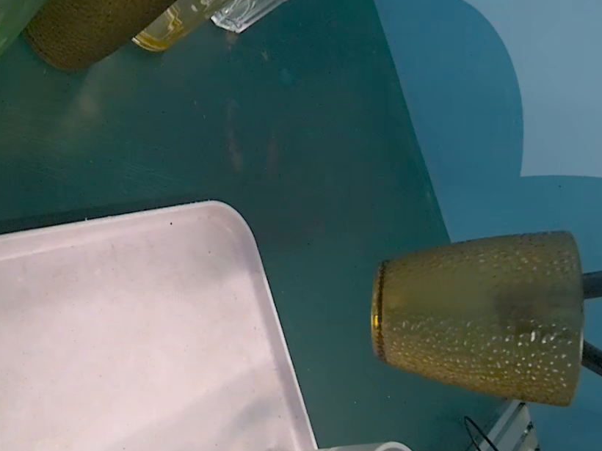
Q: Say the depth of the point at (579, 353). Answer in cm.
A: 22.4
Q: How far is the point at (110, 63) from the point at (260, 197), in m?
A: 0.147
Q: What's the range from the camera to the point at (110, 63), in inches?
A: 12.3
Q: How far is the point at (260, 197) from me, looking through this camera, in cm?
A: 39.8
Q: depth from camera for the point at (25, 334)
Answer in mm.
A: 220
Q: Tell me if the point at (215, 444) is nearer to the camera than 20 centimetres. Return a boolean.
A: false
